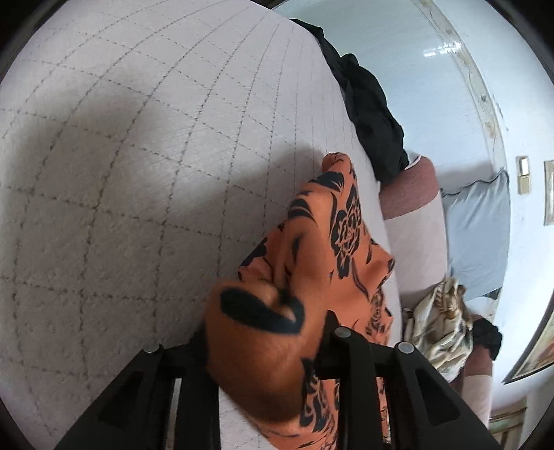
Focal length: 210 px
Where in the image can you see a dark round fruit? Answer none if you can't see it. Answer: none
Measure the straight-line distance from the point at column 284, row 108 to the cream patterned cloth at column 439, row 322. Reply in plain English. Answer none if you can't see it. Answer: The direct distance between the point at column 284, row 108 and the cream patterned cloth at column 439, row 322 works out to 82.8 cm.
Find the depth of the point at column 268, row 60. Reply in plain English. Answer: The z-distance from the camera to the point at column 268, row 60 is 20.6 cm.
Where in the image do you see a crumpled black garment, and how far from the camera (in cm)? Answer none if you can't see it. Answer: column 370, row 114, 42.8 cm
